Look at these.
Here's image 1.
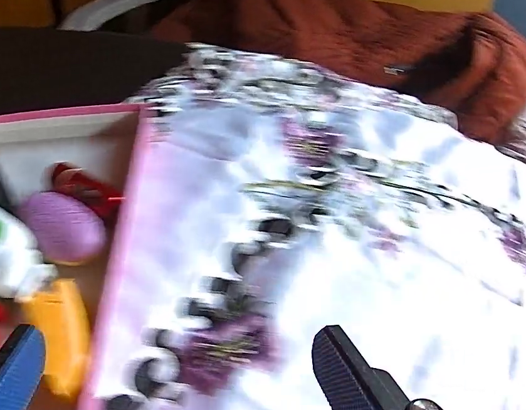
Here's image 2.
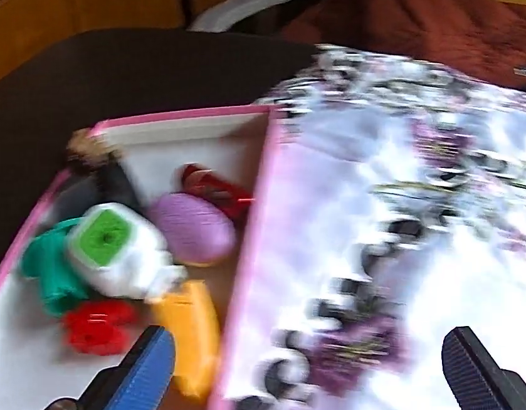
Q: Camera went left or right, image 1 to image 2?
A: left
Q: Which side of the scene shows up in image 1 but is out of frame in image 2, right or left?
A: right
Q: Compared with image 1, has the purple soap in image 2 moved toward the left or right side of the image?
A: right
